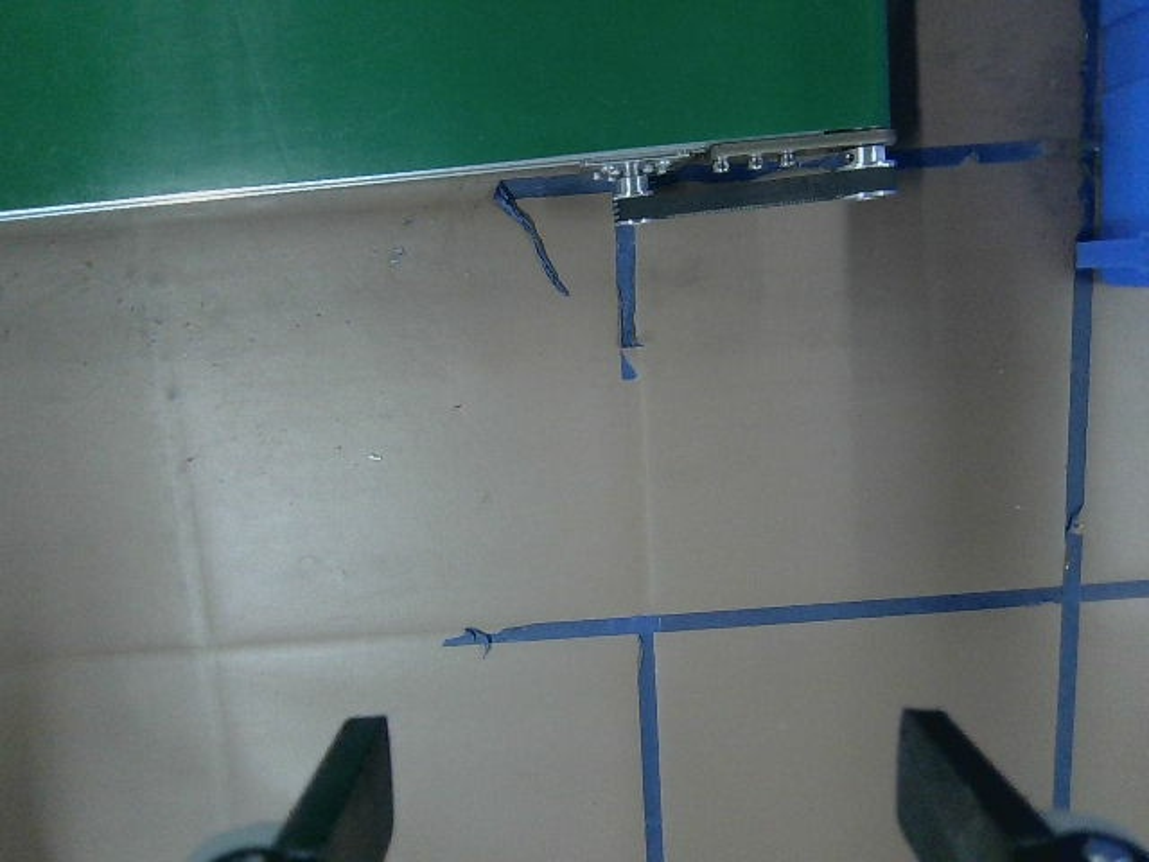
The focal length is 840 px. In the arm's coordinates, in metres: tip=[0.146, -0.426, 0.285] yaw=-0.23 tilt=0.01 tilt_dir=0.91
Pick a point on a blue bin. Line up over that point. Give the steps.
Blue bin: pixel (1119, 252)
Spot straight below the gripper: (599, 483)
Gap right in the image ≈ 0.245 m
Gap up in the image ≈ 0.114 m
Image right, in the arm's axes = (cos(yaw), sin(yaw)) = (cos(-0.23), sin(-0.23)) = (0.974, -0.228)
Image up, in the arm's axes = (-sin(yaw), cos(yaw)) = (0.228, 0.974)
Move = gap right * image right + gap up * image up = 0.245 * (0.974, -0.228) + 0.114 * (0.228, 0.974) = (0.265, 0.055) m
Target = tip + move = (0.146, -0.426) + (0.265, 0.055) = (0.411, -0.371) m
Length of the move = sqrt(0.265^2 + 0.055^2) = 0.271 m
Lined up before moving (within 0.02 m)? 0.271 >= 0.02, so no
